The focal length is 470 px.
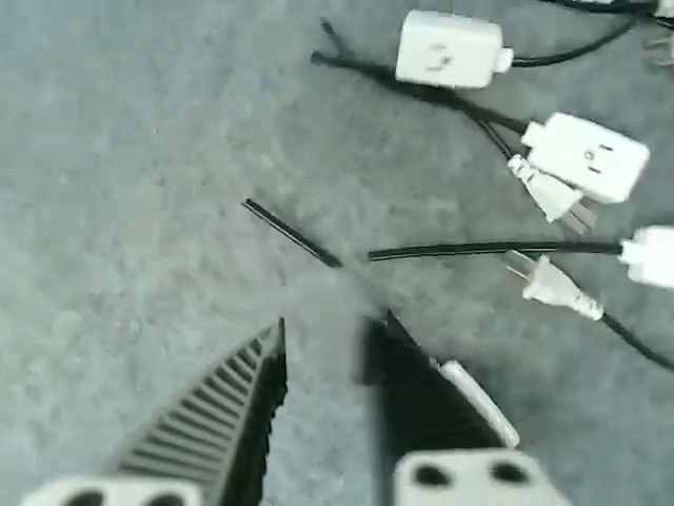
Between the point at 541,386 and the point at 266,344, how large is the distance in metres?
0.190

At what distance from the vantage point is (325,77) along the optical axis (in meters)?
0.268

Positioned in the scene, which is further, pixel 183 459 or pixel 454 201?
pixel 454 201

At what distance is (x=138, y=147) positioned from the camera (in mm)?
281

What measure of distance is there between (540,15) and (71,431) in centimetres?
35.4

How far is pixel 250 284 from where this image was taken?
0.886 feet

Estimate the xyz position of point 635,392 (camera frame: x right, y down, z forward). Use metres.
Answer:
(0.154, 0.071, 0.244)

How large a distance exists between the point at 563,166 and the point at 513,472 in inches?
7.92

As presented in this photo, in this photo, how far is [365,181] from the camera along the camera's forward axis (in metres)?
0.263

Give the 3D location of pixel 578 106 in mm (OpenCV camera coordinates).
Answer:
(127, -77, 249)

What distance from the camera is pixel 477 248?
0.253 meters

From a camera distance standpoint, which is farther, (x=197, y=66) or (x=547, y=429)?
(x=197, y=66)

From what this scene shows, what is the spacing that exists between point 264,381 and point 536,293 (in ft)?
0.624

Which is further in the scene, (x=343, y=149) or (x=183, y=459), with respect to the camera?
(x=343, y=149)

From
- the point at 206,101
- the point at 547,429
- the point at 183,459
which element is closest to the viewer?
the point at 183,459

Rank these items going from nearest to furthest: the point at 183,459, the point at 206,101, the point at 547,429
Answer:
the point at 183,459 → the point at 547,429 → the point at 206,101

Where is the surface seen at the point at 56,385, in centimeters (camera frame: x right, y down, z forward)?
(-16.6, 7.8, 28.3)

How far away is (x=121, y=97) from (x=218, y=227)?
0.098 m

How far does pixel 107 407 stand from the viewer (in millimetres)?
279

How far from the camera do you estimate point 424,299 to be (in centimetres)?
25.8

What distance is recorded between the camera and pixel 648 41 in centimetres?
24.5

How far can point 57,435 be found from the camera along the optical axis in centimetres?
28.3

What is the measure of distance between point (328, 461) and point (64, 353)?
167 mm
